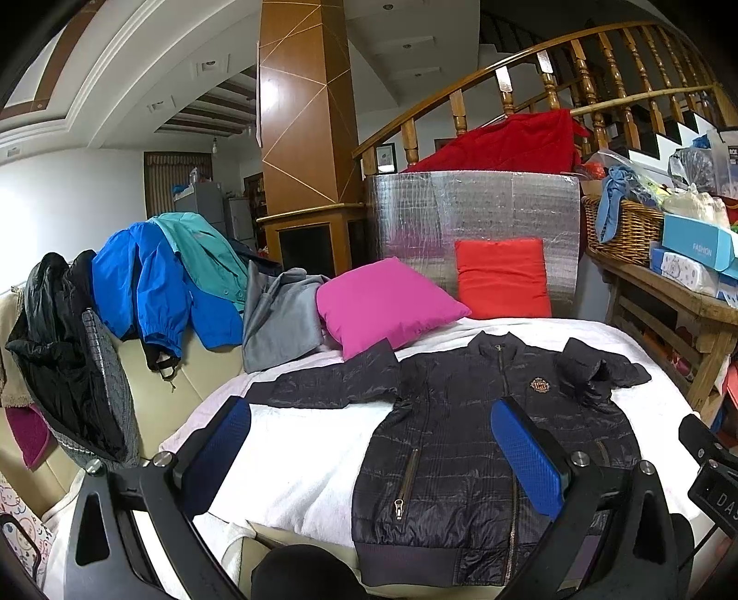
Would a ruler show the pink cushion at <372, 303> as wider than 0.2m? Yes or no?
Yes
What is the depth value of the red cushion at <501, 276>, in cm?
106.6cm
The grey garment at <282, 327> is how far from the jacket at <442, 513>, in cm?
69.8cm
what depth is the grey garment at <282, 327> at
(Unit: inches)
33.6in
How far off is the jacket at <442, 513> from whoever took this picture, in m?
0.308m
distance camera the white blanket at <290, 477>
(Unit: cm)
42.4cm
